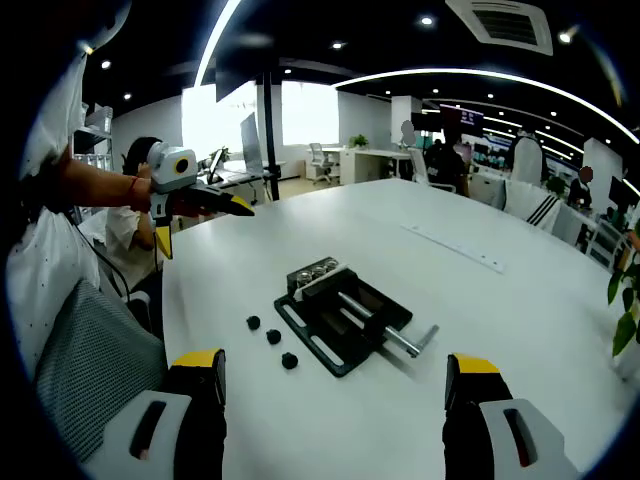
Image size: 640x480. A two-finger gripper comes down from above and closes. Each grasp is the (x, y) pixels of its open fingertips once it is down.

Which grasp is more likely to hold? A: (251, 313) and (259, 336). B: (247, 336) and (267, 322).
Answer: A

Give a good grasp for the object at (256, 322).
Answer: [[240, 330], [267, 317]]

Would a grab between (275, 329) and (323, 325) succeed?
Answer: No

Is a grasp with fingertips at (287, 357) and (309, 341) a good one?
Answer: No

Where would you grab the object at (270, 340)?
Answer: [[251, 339], [298, 335]]

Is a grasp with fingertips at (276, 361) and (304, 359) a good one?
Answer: Yes

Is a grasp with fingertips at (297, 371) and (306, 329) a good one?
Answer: No

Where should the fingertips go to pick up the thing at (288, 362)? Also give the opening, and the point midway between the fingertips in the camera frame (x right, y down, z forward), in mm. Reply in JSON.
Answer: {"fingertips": [[273, 365], [306, 357]], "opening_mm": 40, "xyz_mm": [-46, 125, 218]}

